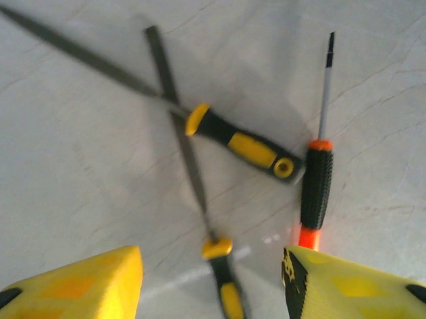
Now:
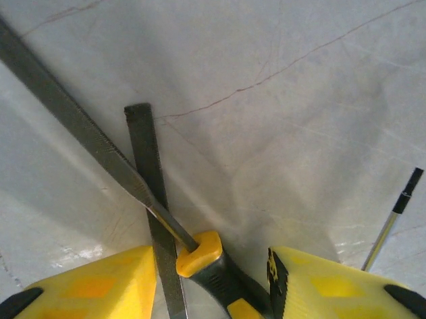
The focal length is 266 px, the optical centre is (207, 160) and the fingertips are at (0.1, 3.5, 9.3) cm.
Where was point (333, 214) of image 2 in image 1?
[288, 84]
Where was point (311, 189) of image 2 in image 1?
[264, 66]
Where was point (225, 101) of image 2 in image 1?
[194, 18]
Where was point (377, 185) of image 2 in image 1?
[311, 55]
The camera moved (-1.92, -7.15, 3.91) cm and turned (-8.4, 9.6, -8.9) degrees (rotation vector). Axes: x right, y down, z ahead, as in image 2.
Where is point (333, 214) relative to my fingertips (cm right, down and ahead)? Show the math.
Match in image 1: (288, 84)
Lens distortion: small
With the camera's turn undone = (288, 84) rotated by (8.4, -9.6, 8.9) degrees = (258, 54)
Parallax in y = 54 - 214 = -160 px
Pixels from centre = 54 - 160 = -106 px
Depth = (focal length * move down - pixels from centre * move ahead) / parallax = (266 * (-7.15) - (-106) * 3.91) / (-160) = (-1901.9 - (-414.46)) / (-160) = -1487.44 / (-160) = 9.3 cm
Right of the camera = (x - centre x) * depth / focal length = (333 - 207) * 9.3 / 266 = 4.4 cm
Down from the camera = (y - centre y) * depth / focal length = (214 - 160) * 9.3 / 266 = 1.9 cm
Offset = (right, down, depth) - fingertips = (4.4, 1.9, 9.3) - (0.1, 3.5, 9.3) = (4.3, -1.6, 0.0) cm
Between the fingers? maybe
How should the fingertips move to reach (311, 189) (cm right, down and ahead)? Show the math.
Match in image 1: (264, 66)
Lens distortion: small
With the camera's turn undone = (264, 66) rotated by (8.4, -9.6, 8.9) degrees = (238, 30)
Parallax in y = 30 - 189 = -159 px
Pixels from centre = 30 - 160 = -130 px
Depth = (focal length * move down - pixels from centre * move ahead) / parallax = (266 * (-7.15) - (-130) * 3.91) / (-159) = (-1901.9 - (-508.3)) / (-159) = -1393.6 / (-159) = 8.8 cm
Right of the camera = (x - centre x) * depth / focal length = (311 - 207) * 8.8 / 266 = 3.4 cm
Down from the camera = (y - centre y) * depth / focal length = (189 - 160) * 8.8 / 266 = 1.0 cm
Offset = (right, down, depth) - fingertips = (3.4, 1.0, 8.8) - (0.1, 3.5, 9.3) = (3.3, -2.5, -0.5) cm
Between the fingers? no
